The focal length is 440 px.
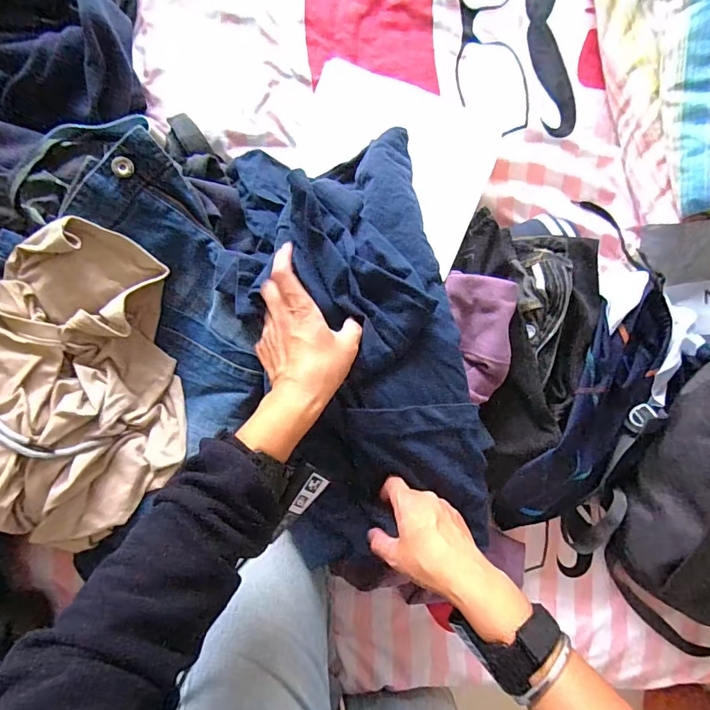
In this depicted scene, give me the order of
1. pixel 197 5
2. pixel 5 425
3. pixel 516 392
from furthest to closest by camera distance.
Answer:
pixel 197 5
pixel 516 392
pixel 5 425

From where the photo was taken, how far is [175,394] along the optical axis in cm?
48.4

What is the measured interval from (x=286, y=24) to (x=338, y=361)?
1.523 feet

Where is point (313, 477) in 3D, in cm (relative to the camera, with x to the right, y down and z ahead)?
(-3.3, 9.8, 35.8)

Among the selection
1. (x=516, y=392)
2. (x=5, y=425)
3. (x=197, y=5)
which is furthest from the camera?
(x=197, y=5)

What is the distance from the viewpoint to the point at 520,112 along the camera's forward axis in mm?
571

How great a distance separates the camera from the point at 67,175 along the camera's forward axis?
1.495 ft

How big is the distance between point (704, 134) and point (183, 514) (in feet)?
2.099

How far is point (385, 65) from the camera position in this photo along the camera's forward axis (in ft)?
1.853

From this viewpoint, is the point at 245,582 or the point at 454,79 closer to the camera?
the point at 245,582

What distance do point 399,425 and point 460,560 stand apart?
12.3cm

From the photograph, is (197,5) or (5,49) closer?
(5,49)

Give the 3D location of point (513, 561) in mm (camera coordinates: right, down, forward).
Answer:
(195, 253, 545)

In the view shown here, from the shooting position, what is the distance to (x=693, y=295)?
1.862 feet

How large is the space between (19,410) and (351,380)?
12.02 inches

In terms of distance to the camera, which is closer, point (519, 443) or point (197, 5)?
point (519, 443)

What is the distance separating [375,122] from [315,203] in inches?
8.95

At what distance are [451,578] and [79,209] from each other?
47.5 centimetres

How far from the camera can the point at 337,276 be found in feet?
1.358

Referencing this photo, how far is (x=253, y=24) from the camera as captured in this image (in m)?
0.551

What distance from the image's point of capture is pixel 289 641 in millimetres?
421

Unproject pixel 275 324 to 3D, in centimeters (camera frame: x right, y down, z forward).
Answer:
(-6.8, -2.6, 37.9)

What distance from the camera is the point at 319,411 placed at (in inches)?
13.86
